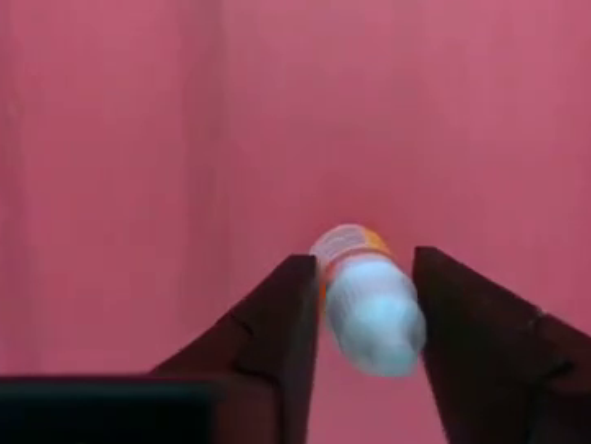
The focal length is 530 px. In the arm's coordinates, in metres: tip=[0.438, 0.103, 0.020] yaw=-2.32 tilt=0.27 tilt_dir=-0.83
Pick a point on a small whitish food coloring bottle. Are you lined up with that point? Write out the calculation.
Small whitish food coloring bottle: at (365, 295)
Where the gripper would land: (362, 265)
Offset right in the image ≈ -0.001 m
Offset up in the image ≈ 0.000 m
Image right, in the arm's axes = (cos(yaw), sin(yaw)) = (cos(-2.32), sin(-2.32)) = (-0.681, -0.732)
Image up, in the arm's axes = (-sin(yaw), cos(yaw)) = (0.732, -0.681)
Move = offset right × image right + offset up × image up = -0.001 × (-0.681, -0.732) + 0.000 × (0.732, -0.681) = (0.001, 0.001) m
Target = tip + move = (0.438, 0.103) + (0.001, 0.001) = (0.439, 0.104) m
Length of the move = √(0.001² + 0.001²) = 0.001 m
Lined up (within 0.02 m)? 0.001 < 0.02, so yes
